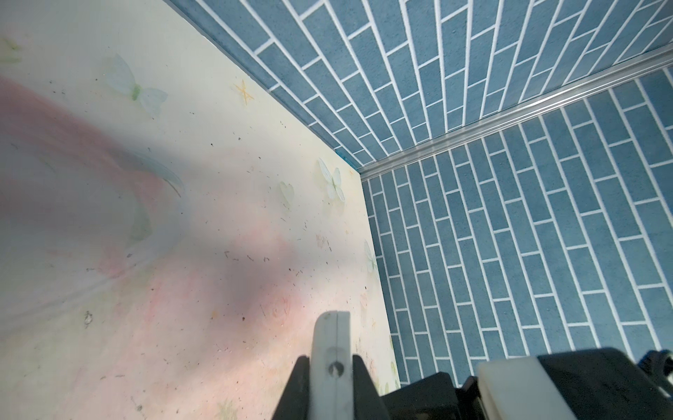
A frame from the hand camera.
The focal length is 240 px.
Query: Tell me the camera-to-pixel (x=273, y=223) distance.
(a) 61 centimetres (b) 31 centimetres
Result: b
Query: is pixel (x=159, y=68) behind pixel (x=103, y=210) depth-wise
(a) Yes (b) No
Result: a
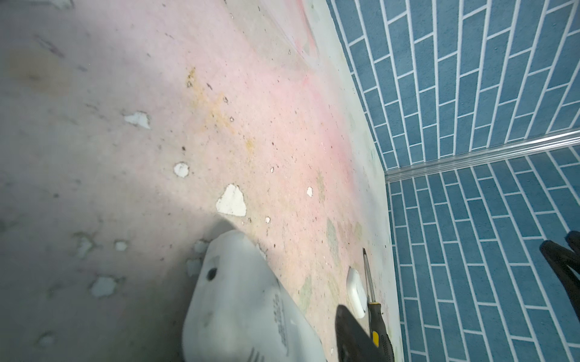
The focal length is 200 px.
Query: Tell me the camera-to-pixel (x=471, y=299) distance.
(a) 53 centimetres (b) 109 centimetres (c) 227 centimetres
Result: a
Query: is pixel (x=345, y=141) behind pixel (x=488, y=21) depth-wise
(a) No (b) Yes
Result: a
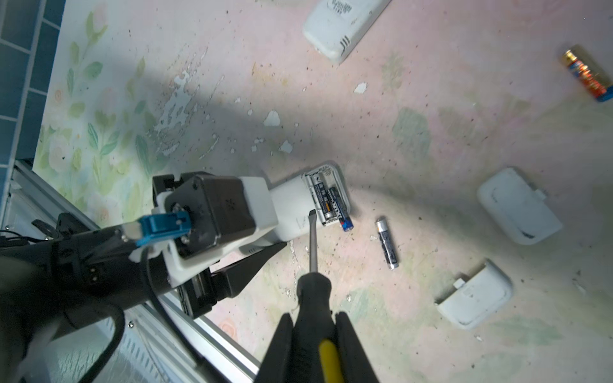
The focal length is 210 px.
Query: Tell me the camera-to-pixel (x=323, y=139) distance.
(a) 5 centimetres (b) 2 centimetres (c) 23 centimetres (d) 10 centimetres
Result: c
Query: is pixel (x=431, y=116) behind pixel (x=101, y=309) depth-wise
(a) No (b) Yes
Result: b
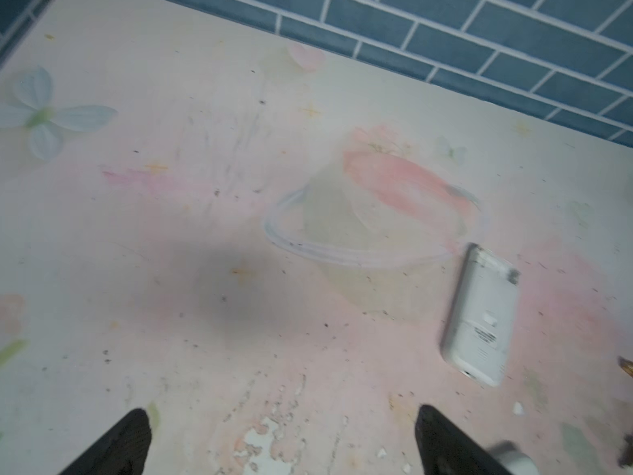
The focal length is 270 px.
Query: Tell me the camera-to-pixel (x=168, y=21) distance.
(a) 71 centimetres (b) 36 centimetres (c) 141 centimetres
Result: b
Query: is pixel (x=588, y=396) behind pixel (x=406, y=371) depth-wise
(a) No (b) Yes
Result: b
